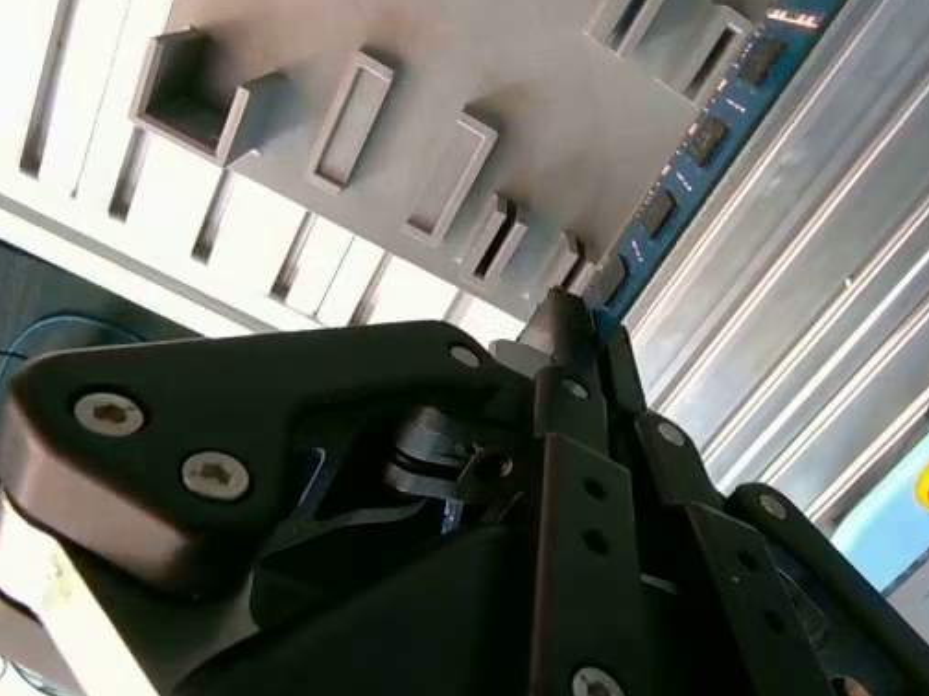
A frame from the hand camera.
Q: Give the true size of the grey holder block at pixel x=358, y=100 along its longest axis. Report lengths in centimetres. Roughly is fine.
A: 6 centimeters
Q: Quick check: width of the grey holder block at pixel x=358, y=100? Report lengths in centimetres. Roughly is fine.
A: 2 centimeters
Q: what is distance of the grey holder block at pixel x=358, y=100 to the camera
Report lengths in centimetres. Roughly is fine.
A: 30 centimeters
